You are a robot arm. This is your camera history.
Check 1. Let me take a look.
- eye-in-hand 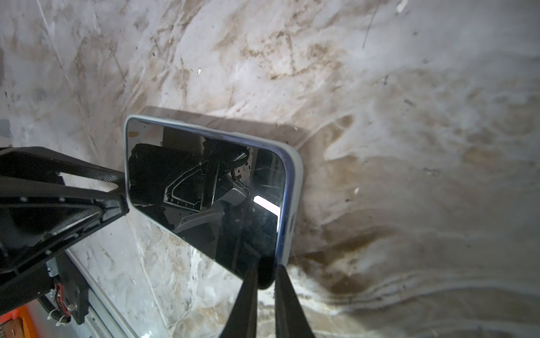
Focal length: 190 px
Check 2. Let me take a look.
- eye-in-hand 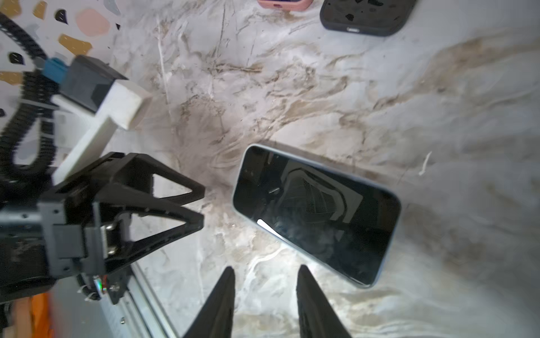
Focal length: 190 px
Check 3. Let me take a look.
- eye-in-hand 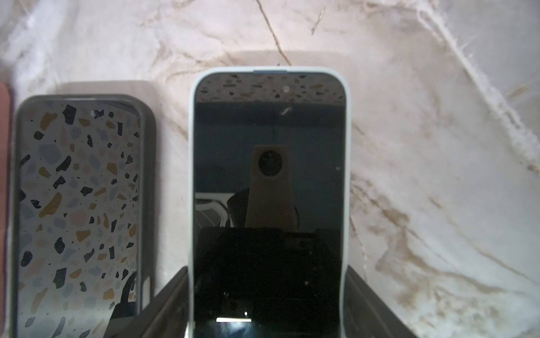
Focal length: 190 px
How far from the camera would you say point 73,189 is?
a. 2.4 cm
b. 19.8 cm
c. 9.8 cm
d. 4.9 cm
c. 9.8 cm
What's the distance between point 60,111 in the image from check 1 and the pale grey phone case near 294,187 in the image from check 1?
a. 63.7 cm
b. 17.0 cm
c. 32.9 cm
c. 32.9 cm
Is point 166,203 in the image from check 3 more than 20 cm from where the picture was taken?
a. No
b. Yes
a. No
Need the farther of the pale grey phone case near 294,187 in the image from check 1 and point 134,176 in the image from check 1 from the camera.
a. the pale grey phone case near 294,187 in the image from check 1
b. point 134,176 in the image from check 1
b. point 134,176 in the image from check 1
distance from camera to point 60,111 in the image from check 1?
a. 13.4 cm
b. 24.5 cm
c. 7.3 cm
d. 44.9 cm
b. 24.5 cm
